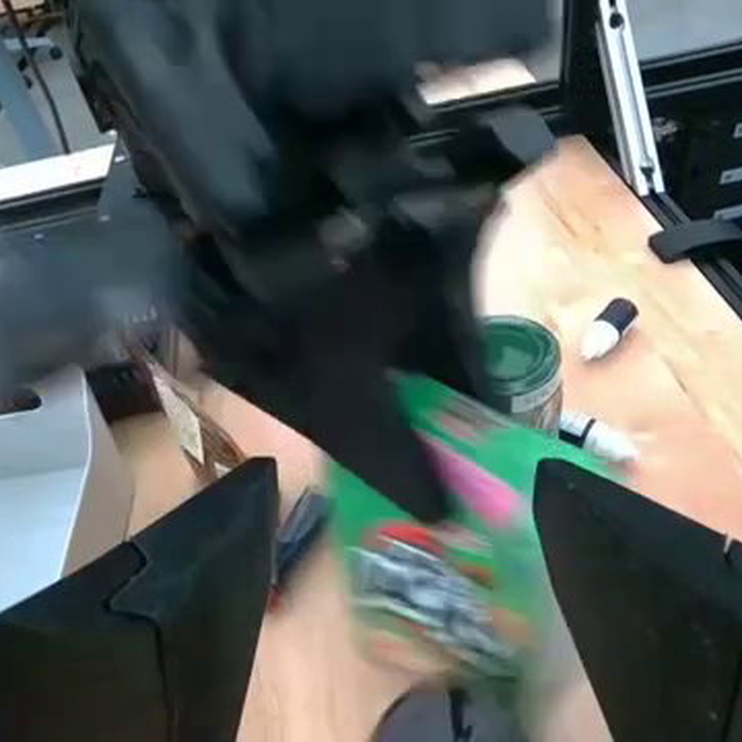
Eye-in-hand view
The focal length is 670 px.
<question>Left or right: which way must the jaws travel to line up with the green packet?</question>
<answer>My answer: right.</answer>
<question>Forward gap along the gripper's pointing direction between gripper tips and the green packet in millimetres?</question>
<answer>Around 69 mm to go.</answer>
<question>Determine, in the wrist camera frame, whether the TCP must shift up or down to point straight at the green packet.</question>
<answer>Head down to aim at the green packet.</answer>
